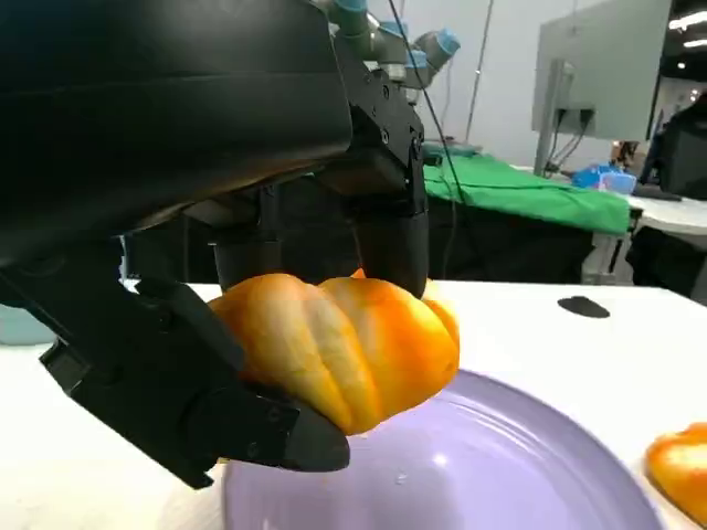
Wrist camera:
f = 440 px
<question>How far does the purple plate at column 497, row 476 lie from the point of view of this shot, in cm? Answer in a sentence. It may not be in the frame, in which case answer "missing".</question>
<answer>Seen from the camera, the purple plate at column 497, row 476 lies at a depth of 24.6 cm.</answer>
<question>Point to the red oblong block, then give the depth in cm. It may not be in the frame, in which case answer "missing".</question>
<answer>missing</answer>
